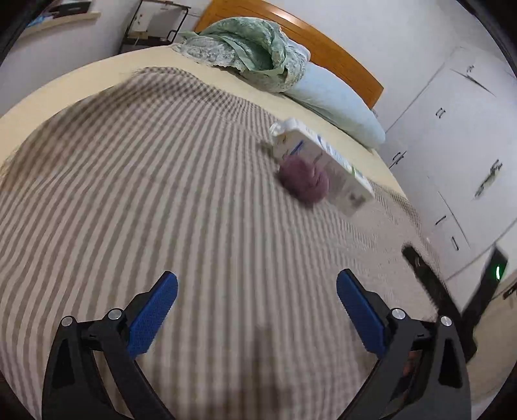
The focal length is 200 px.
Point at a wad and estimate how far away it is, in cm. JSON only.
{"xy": [304, 181], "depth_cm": 26.6}
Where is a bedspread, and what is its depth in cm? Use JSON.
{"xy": [162, 194], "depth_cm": 17.6}
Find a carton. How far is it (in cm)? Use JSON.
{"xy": [326, 165], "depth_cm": 30.9}
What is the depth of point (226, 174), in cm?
24.1
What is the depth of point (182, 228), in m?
0.169
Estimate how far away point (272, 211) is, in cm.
24.5
